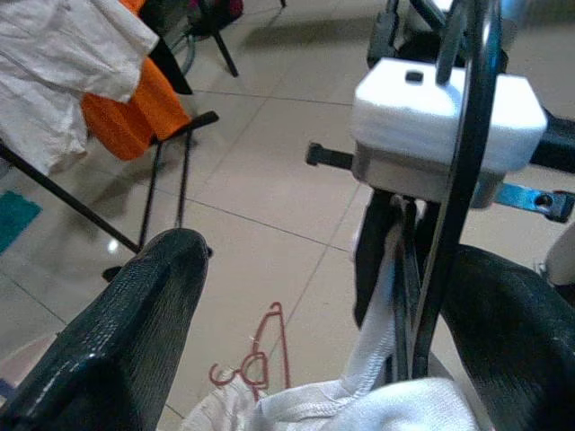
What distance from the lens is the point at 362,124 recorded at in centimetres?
10.6

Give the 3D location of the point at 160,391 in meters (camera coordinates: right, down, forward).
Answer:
(-0.025, 0.034, 0.072)

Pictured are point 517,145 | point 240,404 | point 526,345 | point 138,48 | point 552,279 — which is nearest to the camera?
point 526,345

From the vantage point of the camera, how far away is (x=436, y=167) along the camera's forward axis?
0.104 metres

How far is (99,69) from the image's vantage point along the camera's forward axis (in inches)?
38.31

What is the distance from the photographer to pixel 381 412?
0.254 ft

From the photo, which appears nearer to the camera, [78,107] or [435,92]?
[435,92]

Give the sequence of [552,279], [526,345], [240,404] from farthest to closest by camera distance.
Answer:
[240,404]
[552,279]
[526,345]

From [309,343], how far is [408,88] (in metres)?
0.872

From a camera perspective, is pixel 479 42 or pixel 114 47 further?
pixel 114 47

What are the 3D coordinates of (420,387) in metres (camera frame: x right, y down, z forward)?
(0.030, 0.038, 0.082)

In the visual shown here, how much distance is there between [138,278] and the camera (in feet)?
0.224

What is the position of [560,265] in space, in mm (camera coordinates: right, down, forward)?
(362, 65, 487)

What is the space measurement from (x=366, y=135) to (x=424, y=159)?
0.018 m

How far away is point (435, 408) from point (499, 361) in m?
0.018

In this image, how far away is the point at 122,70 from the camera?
3.287 ft

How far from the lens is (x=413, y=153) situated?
103 mm

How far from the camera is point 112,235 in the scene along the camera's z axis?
99.9cm

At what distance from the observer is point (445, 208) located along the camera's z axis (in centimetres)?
7.3

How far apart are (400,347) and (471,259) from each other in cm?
2.8

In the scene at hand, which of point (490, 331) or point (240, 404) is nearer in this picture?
point (490, 331)

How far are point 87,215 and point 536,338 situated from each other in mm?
1026
